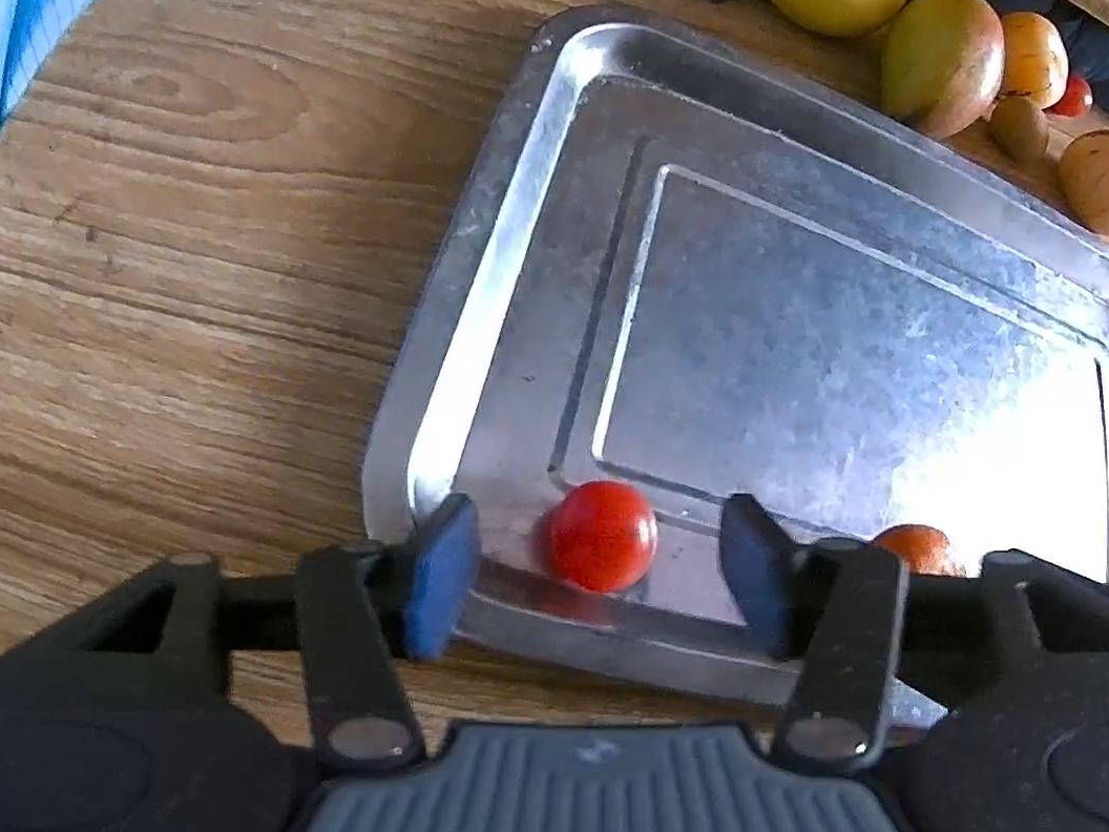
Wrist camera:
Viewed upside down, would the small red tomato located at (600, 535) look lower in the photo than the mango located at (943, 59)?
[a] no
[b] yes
a
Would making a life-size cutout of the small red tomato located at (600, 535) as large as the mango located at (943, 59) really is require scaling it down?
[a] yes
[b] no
b
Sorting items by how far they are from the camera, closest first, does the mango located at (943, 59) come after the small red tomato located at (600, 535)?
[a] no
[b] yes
b
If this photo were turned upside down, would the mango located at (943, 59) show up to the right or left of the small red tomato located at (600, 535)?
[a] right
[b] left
b
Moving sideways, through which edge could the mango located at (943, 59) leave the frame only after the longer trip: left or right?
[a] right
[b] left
b
